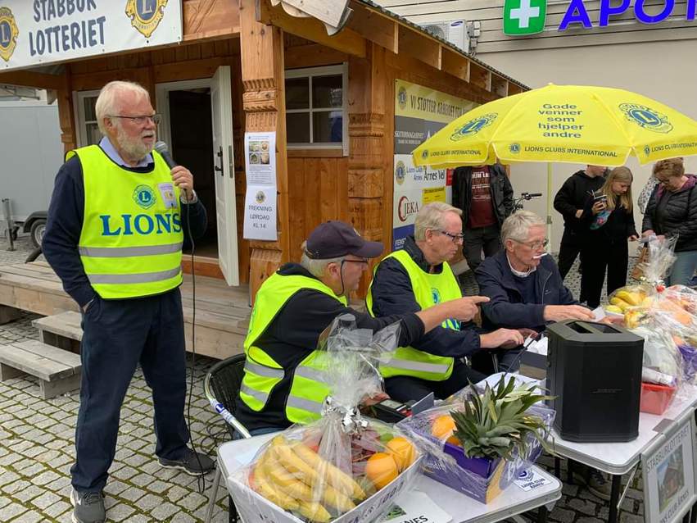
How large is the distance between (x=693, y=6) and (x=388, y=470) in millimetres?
9872

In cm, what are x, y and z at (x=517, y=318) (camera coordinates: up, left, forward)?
(-31, -92, 290)

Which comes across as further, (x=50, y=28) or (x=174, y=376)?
(x=50, y=28)

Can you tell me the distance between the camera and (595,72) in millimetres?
9336

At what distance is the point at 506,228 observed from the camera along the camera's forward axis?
10.2 feet

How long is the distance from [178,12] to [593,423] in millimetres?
3767

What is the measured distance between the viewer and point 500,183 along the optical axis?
6.37 metres

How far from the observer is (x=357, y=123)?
4680mm

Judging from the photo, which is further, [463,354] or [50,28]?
[50,28]

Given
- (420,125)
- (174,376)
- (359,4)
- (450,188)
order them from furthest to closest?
(450,188) > (420,125) > (359,4) > (174,376)

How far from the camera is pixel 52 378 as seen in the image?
4039mm

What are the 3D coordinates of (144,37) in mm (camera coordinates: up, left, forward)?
(1715, 1562, 4074)

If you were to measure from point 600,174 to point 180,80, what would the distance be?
4.58 metres

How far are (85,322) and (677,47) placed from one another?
9858 mm

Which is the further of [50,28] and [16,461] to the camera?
[50,28]

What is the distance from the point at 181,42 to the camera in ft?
13.0

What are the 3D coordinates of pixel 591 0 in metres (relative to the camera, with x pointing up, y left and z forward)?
(4.49, -4.19, 9.16)

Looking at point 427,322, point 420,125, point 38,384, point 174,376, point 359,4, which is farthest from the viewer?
point 420,125

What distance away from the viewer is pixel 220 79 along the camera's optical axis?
178 inches

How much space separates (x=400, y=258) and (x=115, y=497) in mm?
2006

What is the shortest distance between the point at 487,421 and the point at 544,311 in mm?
1489

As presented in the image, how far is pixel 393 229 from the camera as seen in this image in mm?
5102

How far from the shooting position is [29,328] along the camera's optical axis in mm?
5824
